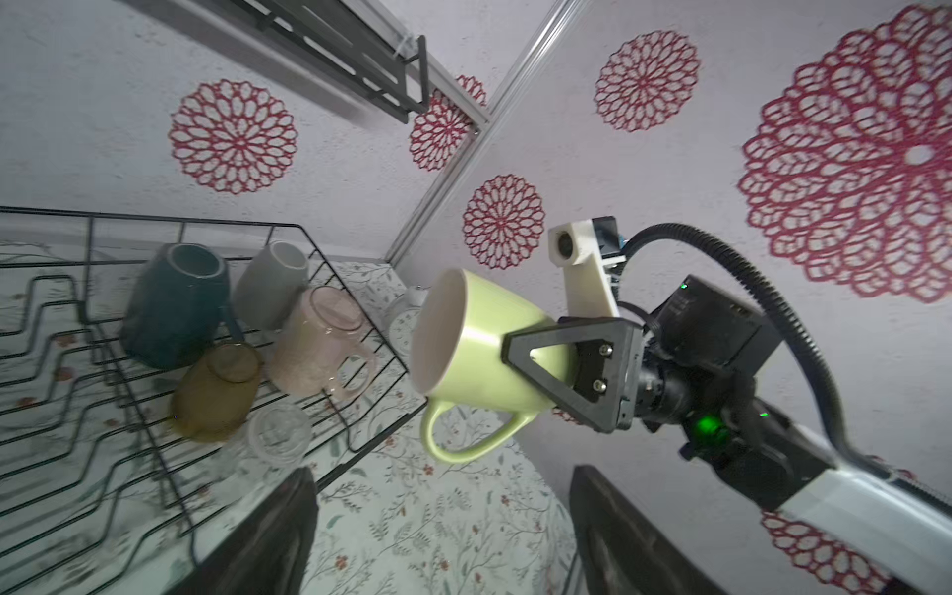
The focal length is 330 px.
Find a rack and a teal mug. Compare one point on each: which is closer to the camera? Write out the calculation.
Rack: at (97, 469), depth ≈ 28.5 cm
Teal mug: at (176, 311), depth ≈ 31.4 cm
Compare the depths: 28.5 < 31.4
Closer to the camera: rack
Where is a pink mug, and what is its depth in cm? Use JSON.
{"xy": [325, 327], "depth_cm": 36.9}
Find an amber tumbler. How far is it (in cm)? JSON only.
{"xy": [216, 391], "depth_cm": 30.6}
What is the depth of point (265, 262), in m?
0.42
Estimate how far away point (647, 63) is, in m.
0.62
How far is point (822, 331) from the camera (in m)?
0.51
